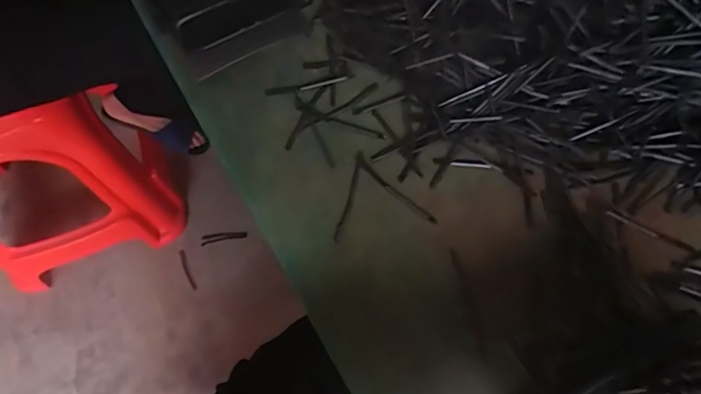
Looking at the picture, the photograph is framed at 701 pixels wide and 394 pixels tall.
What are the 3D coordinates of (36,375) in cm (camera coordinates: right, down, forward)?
(-61.7, 35.2, 99.3)

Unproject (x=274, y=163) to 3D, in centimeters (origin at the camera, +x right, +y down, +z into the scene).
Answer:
(-7.5, -3.3, 50.4)

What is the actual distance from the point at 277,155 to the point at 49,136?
49.7cm

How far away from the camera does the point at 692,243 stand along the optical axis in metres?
0.459

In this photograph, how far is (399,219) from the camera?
1.547ft

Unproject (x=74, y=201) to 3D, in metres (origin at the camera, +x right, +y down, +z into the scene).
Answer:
(-0.672, 0.010, 1.231)

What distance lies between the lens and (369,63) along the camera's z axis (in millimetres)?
553

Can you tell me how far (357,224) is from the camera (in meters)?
0.472

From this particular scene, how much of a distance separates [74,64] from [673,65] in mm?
672

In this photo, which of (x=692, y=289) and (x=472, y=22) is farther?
(x=472, y=22)

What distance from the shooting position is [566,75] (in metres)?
0.493

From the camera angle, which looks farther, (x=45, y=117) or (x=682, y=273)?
(x=45, y=117)

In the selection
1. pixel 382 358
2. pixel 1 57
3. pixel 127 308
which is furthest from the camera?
pixel 127 308

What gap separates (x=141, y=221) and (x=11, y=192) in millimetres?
414

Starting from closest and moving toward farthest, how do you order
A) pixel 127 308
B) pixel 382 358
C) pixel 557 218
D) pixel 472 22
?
pixel 382 358 → pixel 557 218 → pixel 472 22 → pixel 127 308

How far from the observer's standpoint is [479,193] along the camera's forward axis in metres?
0.481

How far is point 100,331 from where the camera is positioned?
1039 mm

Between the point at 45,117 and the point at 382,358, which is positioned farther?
the point at 45,117

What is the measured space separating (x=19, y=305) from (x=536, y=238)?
1088 millimetres

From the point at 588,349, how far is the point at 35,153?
823mm

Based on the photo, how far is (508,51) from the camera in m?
0.519

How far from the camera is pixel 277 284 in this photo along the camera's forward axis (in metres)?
1.025

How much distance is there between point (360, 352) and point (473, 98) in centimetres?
27.3
